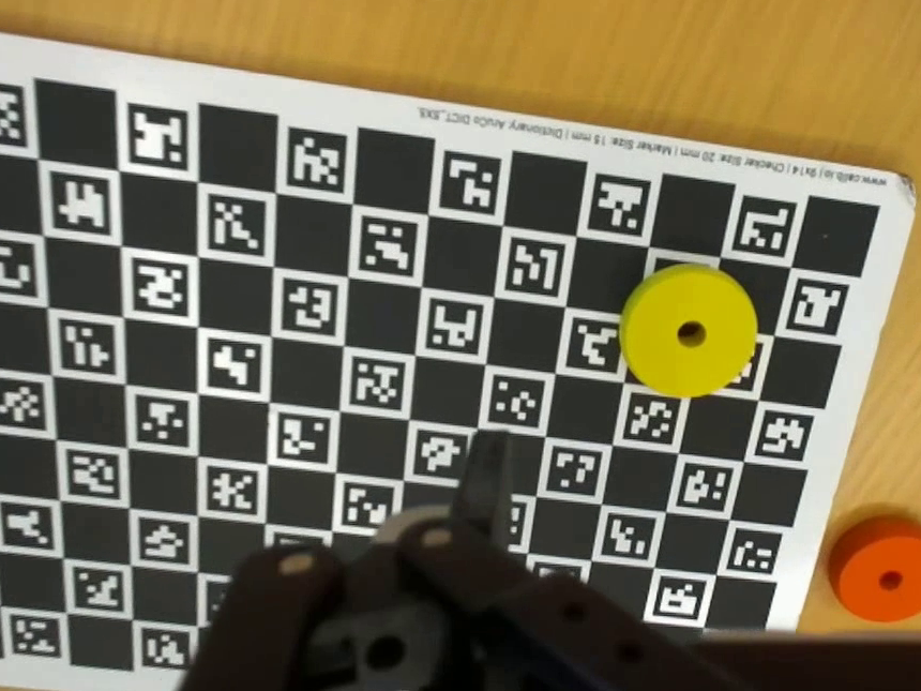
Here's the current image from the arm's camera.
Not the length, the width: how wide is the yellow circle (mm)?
approximately 36 mm
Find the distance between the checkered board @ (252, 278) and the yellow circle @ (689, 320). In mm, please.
approximately 118 mm
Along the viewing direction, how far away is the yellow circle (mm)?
approximately 208 mm
